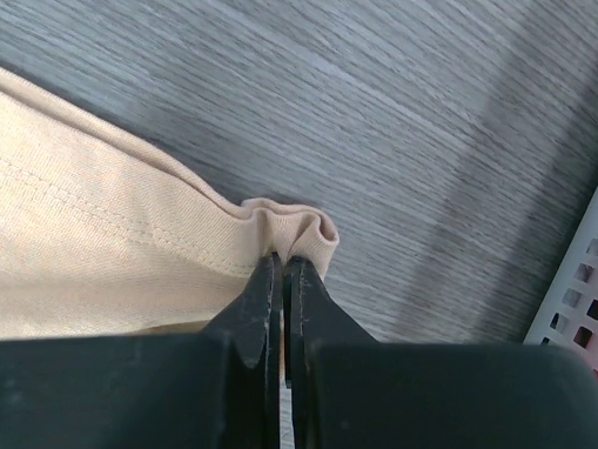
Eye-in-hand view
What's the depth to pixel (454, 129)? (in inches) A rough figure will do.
~7 in
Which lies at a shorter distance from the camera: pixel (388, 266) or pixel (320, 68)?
Pixel (320, 68)
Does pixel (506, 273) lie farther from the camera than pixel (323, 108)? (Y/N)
Y
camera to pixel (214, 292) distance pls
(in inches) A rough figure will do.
~6 in
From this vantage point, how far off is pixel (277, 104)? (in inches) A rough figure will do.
~6 in
